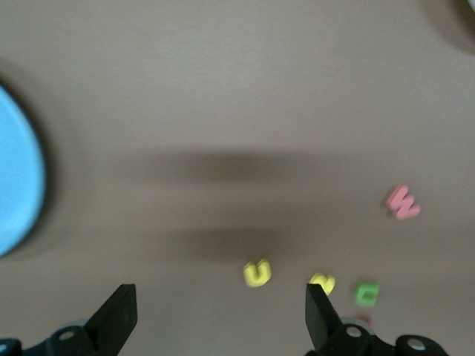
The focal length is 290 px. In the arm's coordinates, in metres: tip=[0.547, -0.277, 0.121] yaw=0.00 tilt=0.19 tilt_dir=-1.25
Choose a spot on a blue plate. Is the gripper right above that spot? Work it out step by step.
Blue plate: at (22, 162)
Where the gripper would land: (221, 209)
Offset right in the picture ≈ -0.176 m
Offset up in the picture ≈ 0.056 m
Picture right, in the arm's axes = (cos(yaw), sin(yaw)) = (cos(0.00), sin(0.00)) = (1.000, 0.000)
Picture up, in the arm's axes = (-sin(yaw), cos(yaw)) = (0.000, 1.000)
Move = offset right · picture right + offset up · picture up = -0.176 · (1.000, 0.000) + 0.056 · (0.000, 1.000) = (-0.176, 0.056) m
Goal = tip + move = (0.547, -0.277) + (-0.176, 0.056) = (0.371, -0.221) m
Distance to move = √((-0.176)² + 0.056²) = 0.185 m
Lined up (within 0.02 m)? 0.185 ≥ 0.02, so no
